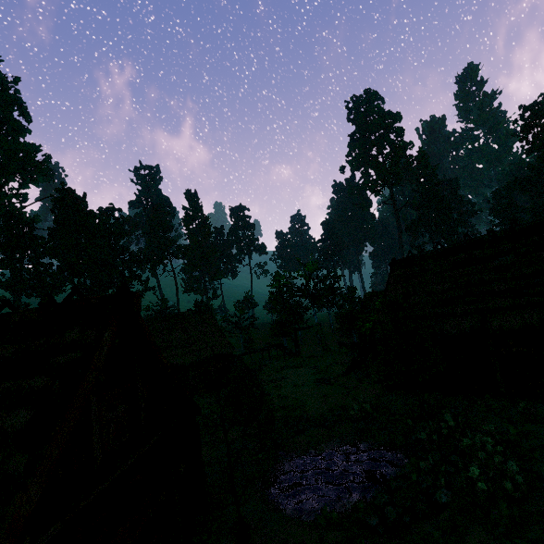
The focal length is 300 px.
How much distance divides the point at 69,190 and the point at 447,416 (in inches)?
2261

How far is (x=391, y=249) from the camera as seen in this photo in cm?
7843

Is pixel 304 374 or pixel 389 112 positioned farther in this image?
pixel 389 112

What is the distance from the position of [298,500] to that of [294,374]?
15618 millimetres

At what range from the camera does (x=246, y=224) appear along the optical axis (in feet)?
246

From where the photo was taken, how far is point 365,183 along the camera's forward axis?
6528 cm

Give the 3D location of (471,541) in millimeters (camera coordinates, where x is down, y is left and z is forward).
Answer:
(6862, -5083, 7392)

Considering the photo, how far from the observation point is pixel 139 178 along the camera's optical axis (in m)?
73.1

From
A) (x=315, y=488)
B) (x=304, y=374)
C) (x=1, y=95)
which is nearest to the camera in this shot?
(x=315, y=488)

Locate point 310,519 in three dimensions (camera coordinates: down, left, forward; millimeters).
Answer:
(8155, -1277, 9623)

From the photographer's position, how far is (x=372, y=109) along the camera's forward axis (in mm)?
70618

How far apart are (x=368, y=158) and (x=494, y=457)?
234ft

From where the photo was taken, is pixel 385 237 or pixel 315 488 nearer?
pixel 315 488

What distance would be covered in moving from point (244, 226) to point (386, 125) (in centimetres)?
3995

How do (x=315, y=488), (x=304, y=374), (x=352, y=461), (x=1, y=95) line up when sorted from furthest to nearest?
1. (x=1, y=95)
2. (x=304, y=374)
3. (x=352, y=461)
4. (x=315, y=488)

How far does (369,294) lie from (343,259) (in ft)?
136

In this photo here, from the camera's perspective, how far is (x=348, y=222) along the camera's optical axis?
79065 millimetres

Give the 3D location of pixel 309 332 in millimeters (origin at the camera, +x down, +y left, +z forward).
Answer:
(12364, -7720, 60197)

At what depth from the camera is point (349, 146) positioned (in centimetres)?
7542

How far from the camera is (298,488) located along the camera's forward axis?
40.5ft

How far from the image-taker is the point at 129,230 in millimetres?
68462

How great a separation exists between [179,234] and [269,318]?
104 ft

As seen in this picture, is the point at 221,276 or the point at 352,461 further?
the point at 221,276
